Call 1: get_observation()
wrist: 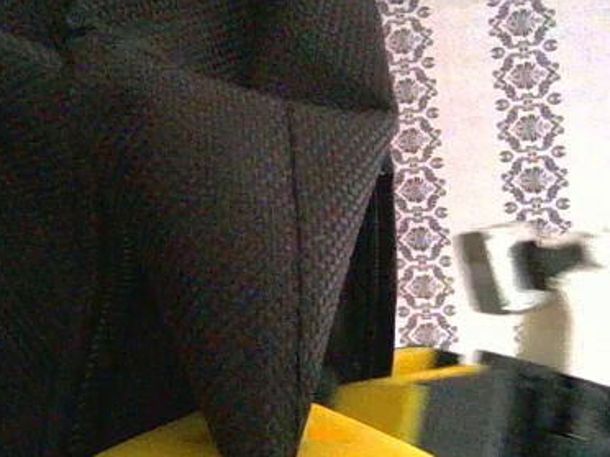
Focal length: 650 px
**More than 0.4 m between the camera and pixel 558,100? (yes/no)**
yes

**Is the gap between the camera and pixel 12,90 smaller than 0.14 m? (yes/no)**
yes

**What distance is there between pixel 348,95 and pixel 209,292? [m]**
0.042 m

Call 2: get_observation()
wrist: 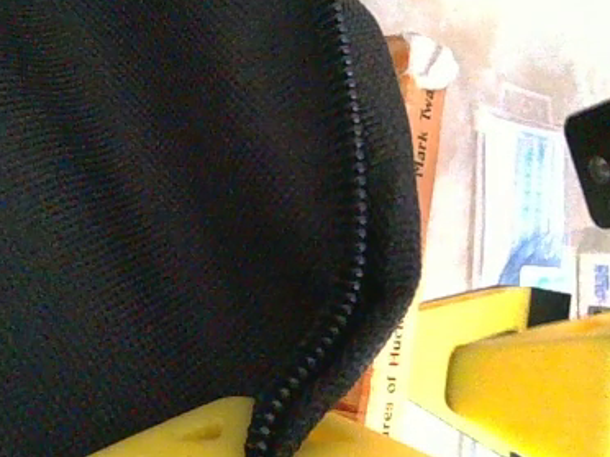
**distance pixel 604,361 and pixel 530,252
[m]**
0.280 m

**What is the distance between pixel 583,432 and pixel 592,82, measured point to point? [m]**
0.364 m

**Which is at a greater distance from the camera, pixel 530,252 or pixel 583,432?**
pixel 530,252

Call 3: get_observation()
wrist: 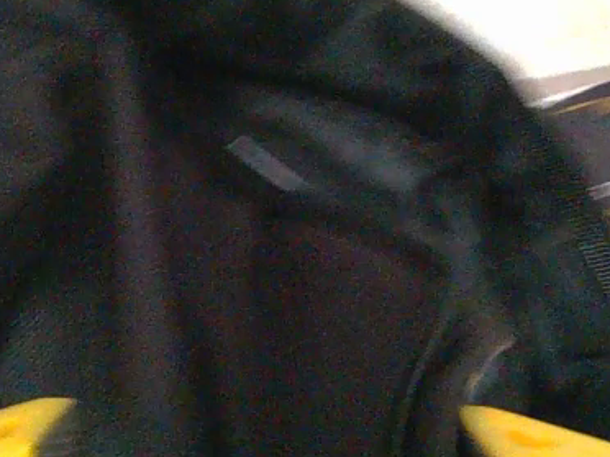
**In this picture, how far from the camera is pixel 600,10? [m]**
0.311 m

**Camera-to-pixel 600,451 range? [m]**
0.079 m

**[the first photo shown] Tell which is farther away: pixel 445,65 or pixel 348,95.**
pixel 445,65

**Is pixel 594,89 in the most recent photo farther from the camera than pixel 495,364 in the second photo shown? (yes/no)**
yes

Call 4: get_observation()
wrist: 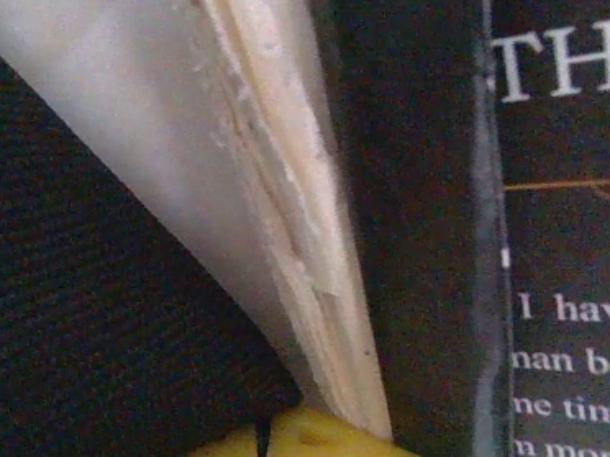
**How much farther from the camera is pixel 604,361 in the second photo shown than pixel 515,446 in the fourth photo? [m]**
0.050 m

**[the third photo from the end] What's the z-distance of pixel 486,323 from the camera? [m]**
0.217 m

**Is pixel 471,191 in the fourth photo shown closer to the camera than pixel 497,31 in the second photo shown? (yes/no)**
yes

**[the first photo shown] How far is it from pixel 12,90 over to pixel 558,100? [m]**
0.739 m

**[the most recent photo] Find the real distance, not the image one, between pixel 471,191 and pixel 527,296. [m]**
0.013 m

